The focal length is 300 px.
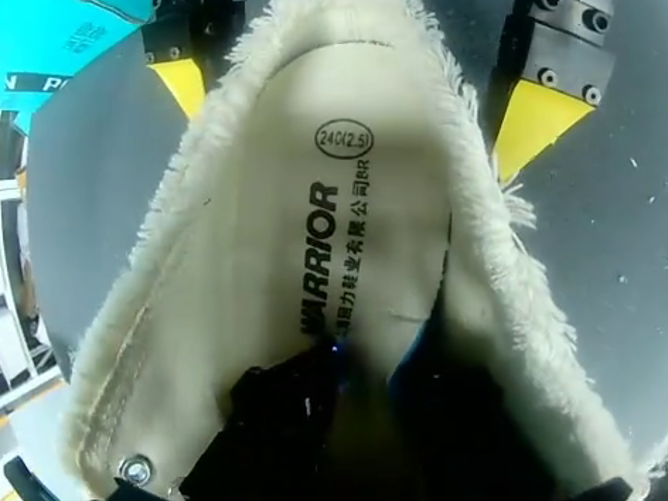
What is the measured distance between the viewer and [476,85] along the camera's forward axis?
0.086 m

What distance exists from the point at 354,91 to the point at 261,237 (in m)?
0.057

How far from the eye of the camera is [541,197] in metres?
0.086

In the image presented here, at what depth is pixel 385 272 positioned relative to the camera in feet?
0.313

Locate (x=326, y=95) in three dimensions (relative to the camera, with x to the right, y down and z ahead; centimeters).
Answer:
(-0.4, -5.0, 8.8)

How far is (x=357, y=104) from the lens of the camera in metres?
0.087

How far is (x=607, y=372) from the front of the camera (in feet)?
0.282

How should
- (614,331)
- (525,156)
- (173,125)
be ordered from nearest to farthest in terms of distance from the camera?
(525,156), (614,331), (173,125)

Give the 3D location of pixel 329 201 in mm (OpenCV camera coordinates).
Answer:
(-2, -16, 95)

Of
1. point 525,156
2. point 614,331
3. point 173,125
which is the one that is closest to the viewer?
point 525,156

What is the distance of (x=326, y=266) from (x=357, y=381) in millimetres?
43

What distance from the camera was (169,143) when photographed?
127 millimetres

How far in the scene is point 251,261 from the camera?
3.90 inches

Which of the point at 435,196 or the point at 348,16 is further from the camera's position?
the point at 435,196

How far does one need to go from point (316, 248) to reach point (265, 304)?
27mm

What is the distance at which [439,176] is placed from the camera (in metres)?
0.085

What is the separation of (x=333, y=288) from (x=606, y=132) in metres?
0.122

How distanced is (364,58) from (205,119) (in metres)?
0.055

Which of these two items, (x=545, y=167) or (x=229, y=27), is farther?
(x=545, y=167)

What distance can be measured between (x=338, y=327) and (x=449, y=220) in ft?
0.169

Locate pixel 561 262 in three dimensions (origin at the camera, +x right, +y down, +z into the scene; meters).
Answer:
(0.084, 0.005, 0.088)

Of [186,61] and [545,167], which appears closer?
[186,61]

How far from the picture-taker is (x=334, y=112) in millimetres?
89
